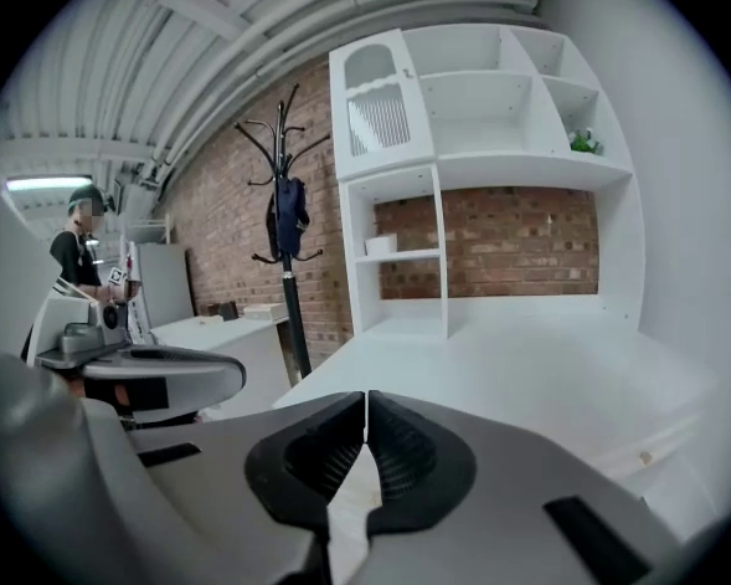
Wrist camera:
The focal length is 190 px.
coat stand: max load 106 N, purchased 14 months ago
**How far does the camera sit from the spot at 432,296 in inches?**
32.0 inches, roughly.

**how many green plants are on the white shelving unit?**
Just one

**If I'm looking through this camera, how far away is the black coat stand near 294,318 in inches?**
Close to 27.9 inches.

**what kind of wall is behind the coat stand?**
It's a brown brick wall.

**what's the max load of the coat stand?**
The coat stand's max load is 106 N.

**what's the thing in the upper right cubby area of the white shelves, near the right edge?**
It's a small green plant.

